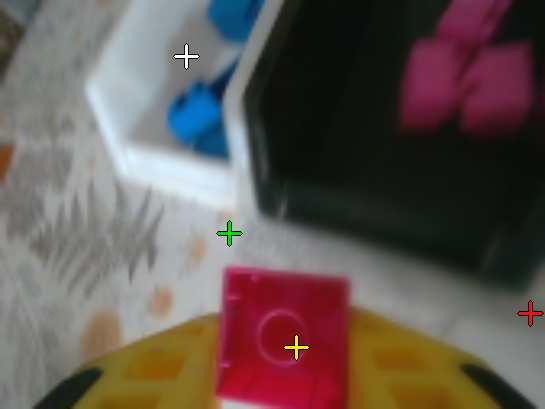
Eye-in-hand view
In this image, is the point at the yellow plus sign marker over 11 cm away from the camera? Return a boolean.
False

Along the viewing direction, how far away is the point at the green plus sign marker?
Approximately 21.9 cm

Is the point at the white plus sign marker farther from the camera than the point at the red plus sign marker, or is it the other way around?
The point at the white plus sign marker

